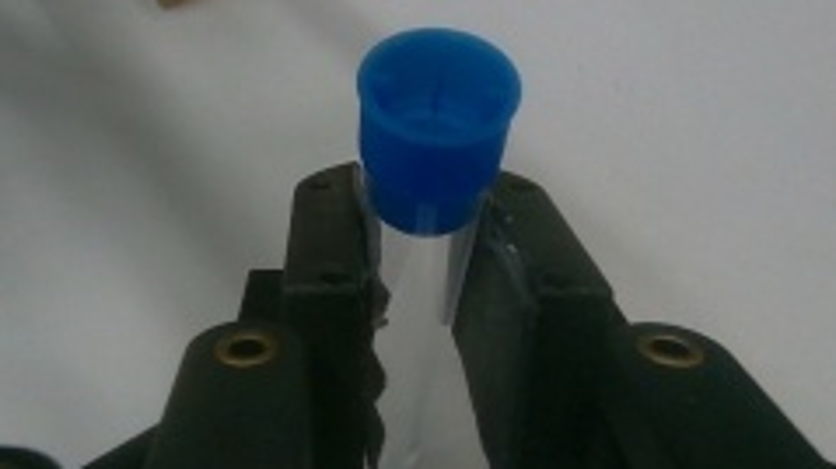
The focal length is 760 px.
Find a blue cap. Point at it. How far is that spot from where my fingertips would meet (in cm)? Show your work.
Where the fingertips would meet: at (398, 236), depth ~ 11.2 cm
Blue cap: at (438, 78), depth ~ 7.4 cm
Forward = object depth - fingertip depth = 7.4 - 11.2 = -3.8 cm
Right of the fingertips ~ 0.1 cm
Down from the fingertips ~ -1.7 cm
Straight-line distance = sqrt(forward**2 + right**2 + down**2) = sqrt((-3.8)**2 + 0.1**2 + (-1.7)**2) = 4.2 cm
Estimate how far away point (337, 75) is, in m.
0.276
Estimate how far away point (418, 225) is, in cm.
8.0
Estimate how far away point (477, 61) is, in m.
0.073
